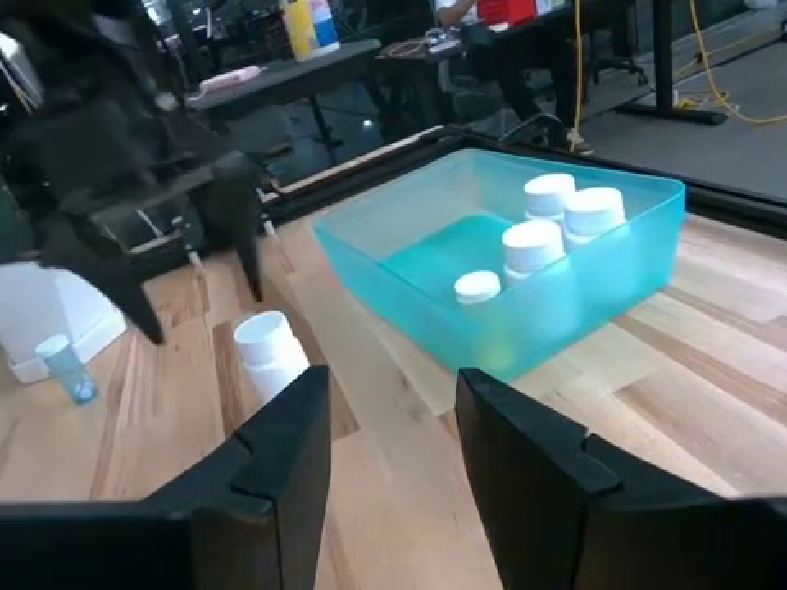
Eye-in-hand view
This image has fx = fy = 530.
In the direction the fingers point, how far is the white cap near (x=594, y=210) ahead of the jaws? Answer in a sentence.
In the gripper's forward direction, the gap from the tips to the white cap near (x=594, y=210) measures 9 inches.
Could you work out how far sideways the hand must move to line up with the white cap near (x=594, y=210)? Answer in a sentence.
The sideways correction needed to align the end effector with the white cap near (x=594, y=210) is 6 inches right.
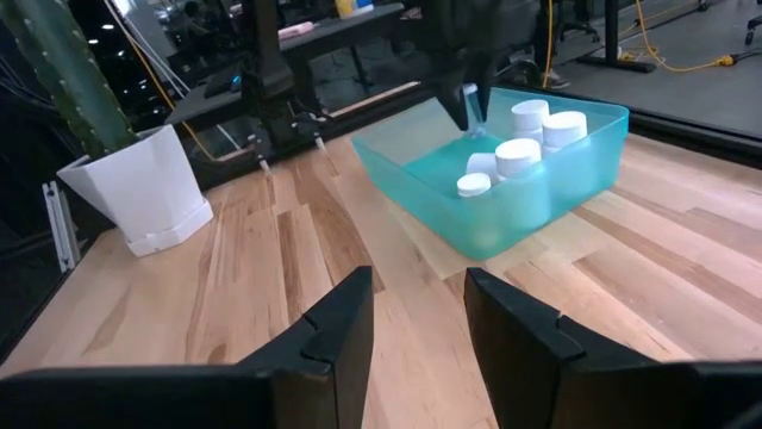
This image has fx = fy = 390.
In the direction the fingers point, how far is the teal bin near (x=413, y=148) ahead of the jaws? Answer in a sentence.
In the gripper's forward direction, the gap from the tips to the teal bin measures 17 inches.
Could you work out how far sideways the hand must move to line up with the white cap near (x=474, y=184)? Answer in a sentence.
The sideways correction needed to align the end effector with the white cap near (x=474, y=184) is 2 inches right.
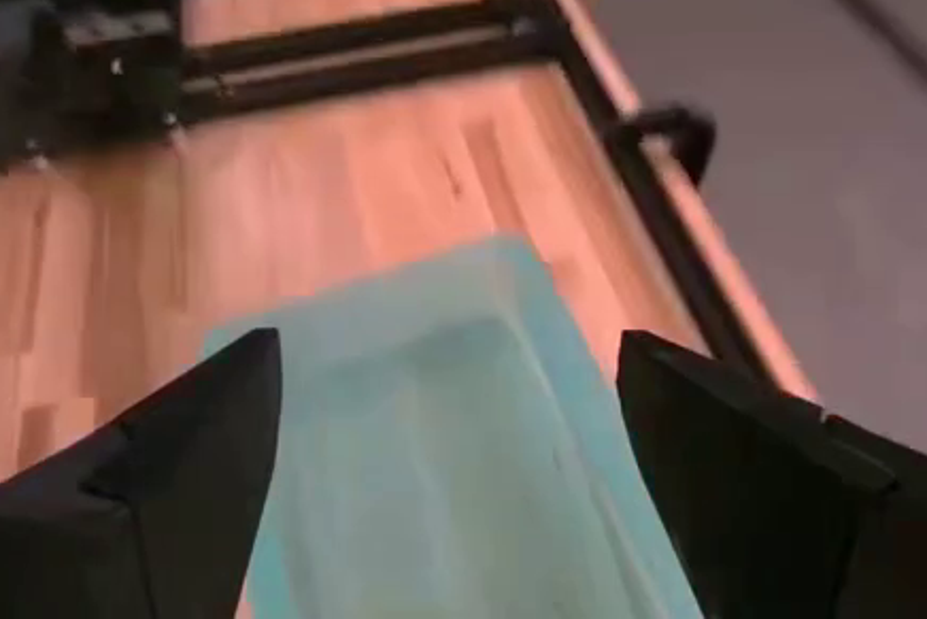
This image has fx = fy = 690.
In the direction the fingers point, how far is the teal bin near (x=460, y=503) ahead of the jaws? Answer in a sentence.
In the gripper's forward direction, the gap from the tips to the teal bin measures 8 inches.
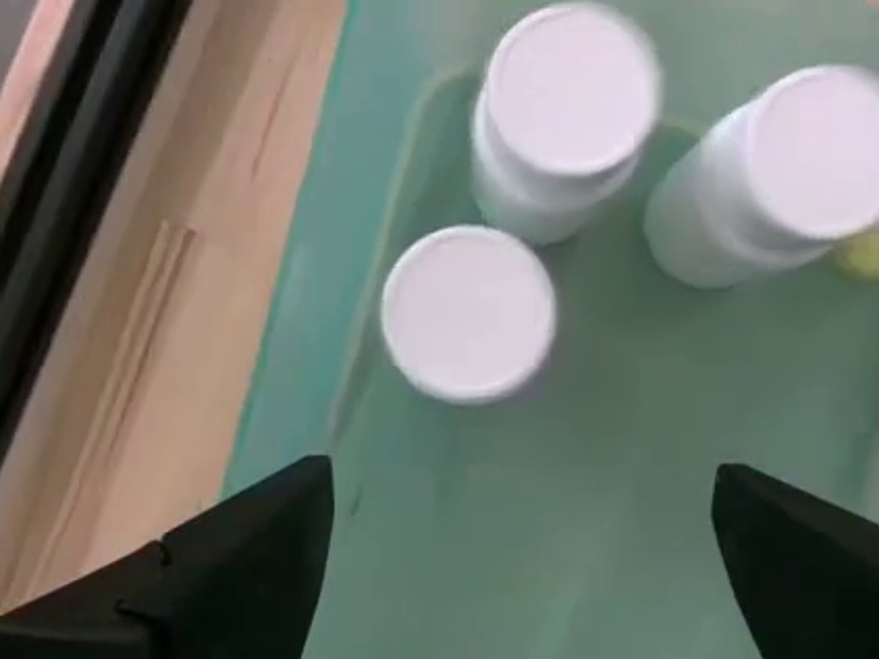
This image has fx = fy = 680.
In the direction the fingers point, how far is the white bottle near (x=566, y=113) ahead of the jaws? Answer in a sentence.
In the gripper's forward direction, the gap from the tips to the white bottle near (x=566, y=113) measures 2 inches.
